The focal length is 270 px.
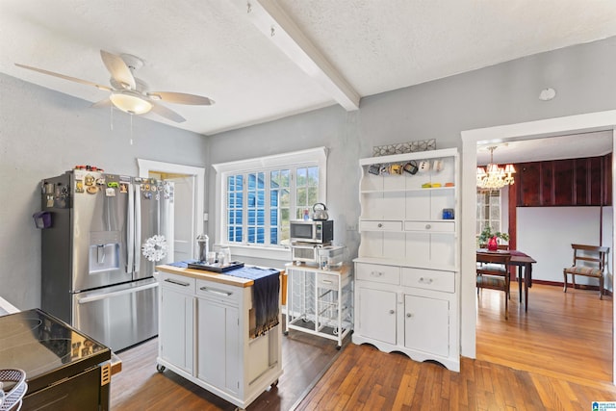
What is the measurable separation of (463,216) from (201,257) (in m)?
2.40

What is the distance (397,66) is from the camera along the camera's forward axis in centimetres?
249

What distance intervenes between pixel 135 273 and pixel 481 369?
11.3 ft

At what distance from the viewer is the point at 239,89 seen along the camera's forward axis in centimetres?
292

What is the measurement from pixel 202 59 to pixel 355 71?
4.53 ft

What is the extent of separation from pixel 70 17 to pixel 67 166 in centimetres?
177

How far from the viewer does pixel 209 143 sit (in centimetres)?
457

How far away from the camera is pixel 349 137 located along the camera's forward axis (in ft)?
10.6

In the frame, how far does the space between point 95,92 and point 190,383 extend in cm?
311

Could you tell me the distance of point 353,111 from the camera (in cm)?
321

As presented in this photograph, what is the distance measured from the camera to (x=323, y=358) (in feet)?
8.40

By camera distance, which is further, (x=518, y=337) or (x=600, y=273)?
(x=600, y=273)

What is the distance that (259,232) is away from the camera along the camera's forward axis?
4.09 m

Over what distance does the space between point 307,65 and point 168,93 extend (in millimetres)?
1119

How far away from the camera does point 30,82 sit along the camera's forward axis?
2.73 m

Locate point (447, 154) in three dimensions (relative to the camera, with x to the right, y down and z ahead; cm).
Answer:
(129, -47, 252)

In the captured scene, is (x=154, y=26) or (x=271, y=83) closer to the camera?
(x=154, y=26)

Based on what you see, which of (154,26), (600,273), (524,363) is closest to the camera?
(154,26)

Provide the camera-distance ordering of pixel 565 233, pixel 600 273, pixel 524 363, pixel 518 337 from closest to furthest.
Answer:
pixel 524 363
pixel 518 337
pixel 600 273
pixel 565 233

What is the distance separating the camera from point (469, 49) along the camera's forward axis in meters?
2.23

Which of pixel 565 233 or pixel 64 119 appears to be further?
pixel 565 233

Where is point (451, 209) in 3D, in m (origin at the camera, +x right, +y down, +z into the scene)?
(1.37, 0.04, 2.59)

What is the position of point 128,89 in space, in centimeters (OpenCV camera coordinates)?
(-136, -88, 206)
